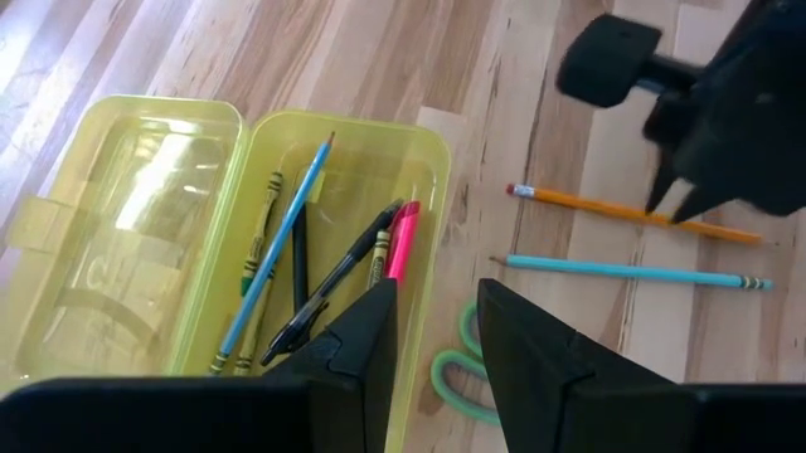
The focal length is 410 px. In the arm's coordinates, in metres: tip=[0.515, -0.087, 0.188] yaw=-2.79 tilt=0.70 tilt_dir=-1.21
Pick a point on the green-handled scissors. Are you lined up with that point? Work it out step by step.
Green-handled scissors: at (448, 357)
Spot straight below the gripper: (424, 349)
Gap right in the image ≈ 0.016 m
Gap up in the image ≈ -0.006 m
Image right, in the arm's axes = (cos(yaw), sin(yaw)) = (cos(-2.79), sin(-2.79)) = (-0.939, -0.344)
Image up, in the arm's axes = (-sin(yaw), cos(yaw)) = (0.344, -0.939)
Move = gap right × image right + gap up × image up = 0.016 × (-0.939, -0.344) + (-0.006) × (0.344, -0.939) = (-0.017, 0.000) m
New position = tip + move = (0.515, -0.087) + (-0.017, 0.000) = (0.498, -0.087) m
Distance to move = √((-0.017)² + 0.000²) = 0.017 m
Lined up (within 0.02 m)? 0.017 < 0.02, so yes
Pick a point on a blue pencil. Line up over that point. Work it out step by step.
Blue pencil: at (535, 263)
Spot straight below the gripper: (424, 349)
Gap right in the image ≈ 0.079 m
Gap up in the image ≈ 0.057 m
Image right, in the arm's axes = (cos(yaw), sin(yaw)) = (cos(-2.79), sin(-2.79)) = (-0.939, -0.344)
Image up, in the arm's axes = (-sin(yaw), cos(yaw)) = (0.344, -0.939)
Move = gap right × image right + gap up × image up = 0.079 × (-0.939, -0.344) + 0.057 × (0.344, -0.939) = (-0.055, -0.081) m
New position = tip + move = (0.515, -0.087) + (-0.055, -0.081) = (0.460, -0.168) m
Distance to move = √((-0.055)² + (-0.081)²) = 0.098 m
Lined up already (within 0.02 m)? 0.098 ≥ 0.02, so no
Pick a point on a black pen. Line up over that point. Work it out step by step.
Black pen: at (297, 326)
Spot straight below the gripper: (424, 349)
Gap right in the image ≈ -0.082 m
Gap up in the image ≈ 0.013 m
Image right, in the arm's axes = (cos(yaw), sin(yaw)) = (cos(-2.79), sin(-2.79)) = (-0.939, -0.344)
Image up, in the arm's axes = (-sin(yaw), cos(yaw)) = (0.344, -0.939)
Move = gap right × image right + gap up × image up = -0.082 × (-0.939, -0.344) + 0.013 × (0.344, -0.939) = (0.081, 0.016) m
New position = tip + move = (0.515, -0.087) + (0.081, 0.016) = (0.596, -0.071) m
Distance to move = √(0.081² + 0.016²) = 0.083 m
Lined up already (within 0.02 m)? 0.083 ≥ 0.02, so no
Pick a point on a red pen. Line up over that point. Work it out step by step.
Red pen: at (404, 224)
Spot straight below the gripper: (424, 349)
Gap right in the image ≈ -0.013 m
Gap up in the image ≈ 0.081 m
Image right, in the arm's axes = (cos(yaw), sin(yaw)) = (cos(-2.79), sin(-2.79)) = (-0.939, -0.344)
Image up, in the arm's axes = (-sin(yaw), cos(yaw)) = (0.344, -0.939)
Move = gap right × image right + gap up × image up = -0.013 × (-0.939, -0.344) + 0.081 × (0.344, -0.939) = (0.040, -0.072) m
New position = tip + move = (0.515, -0.087) + (0.040, -0.072) = (0.555, -0.159) m
Distance to move = √(0.040² + (-0.072)²) = 0.082 m
Lined up already (within 0.02 m)? 0.082 ≥ 0.02, so no
